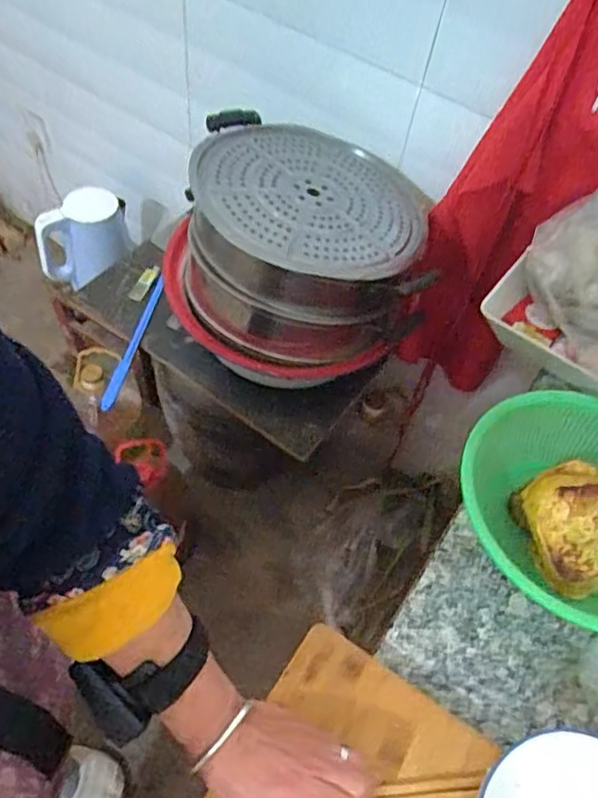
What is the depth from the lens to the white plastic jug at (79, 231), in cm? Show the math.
Opposite edges: (81, 187), (80, 289)
Real size across the line of sight ≈ 20.3 cm
Size in the image = √((81 - 80)² + (289 - 187)²) = 102 px
Focal length ≈ 590 px
Depth = focal length · real size / size in the image = 590 · 20.3 / 102 = 117.4 cm
